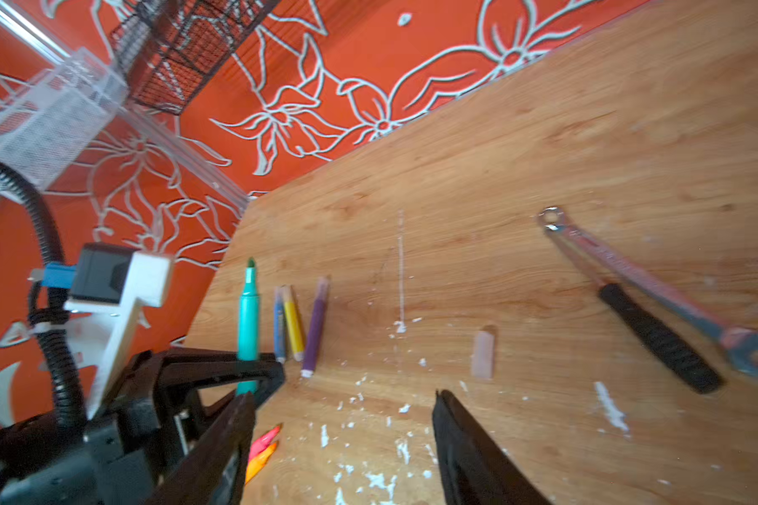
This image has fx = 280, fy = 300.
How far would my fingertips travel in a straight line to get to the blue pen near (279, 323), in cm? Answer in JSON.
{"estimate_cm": 37.3}
